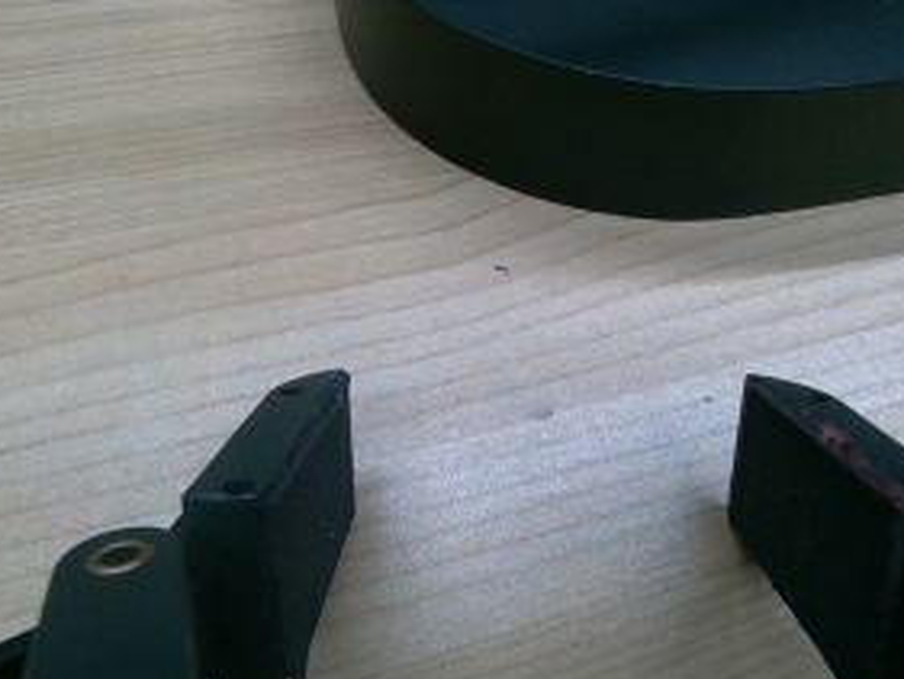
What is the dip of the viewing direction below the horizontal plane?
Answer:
About 56 degrees
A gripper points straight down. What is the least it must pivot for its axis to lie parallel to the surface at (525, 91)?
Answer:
About 0 degrees
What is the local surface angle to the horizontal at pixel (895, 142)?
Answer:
About 88 degrees
